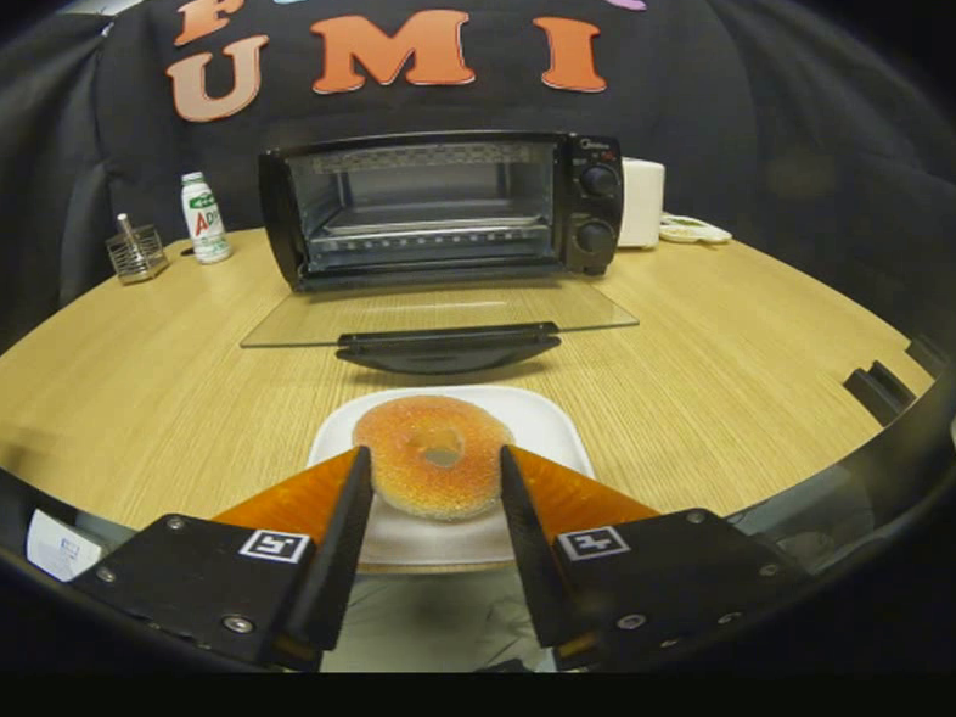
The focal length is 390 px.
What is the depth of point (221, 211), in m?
0.963
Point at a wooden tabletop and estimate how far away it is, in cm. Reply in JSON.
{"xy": [134, 386], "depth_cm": 26.7}
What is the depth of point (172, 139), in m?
0.842
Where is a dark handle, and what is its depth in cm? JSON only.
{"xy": [446, 346], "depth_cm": 26.3}
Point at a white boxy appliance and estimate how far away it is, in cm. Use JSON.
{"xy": [640, 203], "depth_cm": 47.9}
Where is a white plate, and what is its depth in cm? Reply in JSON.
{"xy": [552, 419], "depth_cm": 22.2}
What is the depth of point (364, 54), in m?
0.751
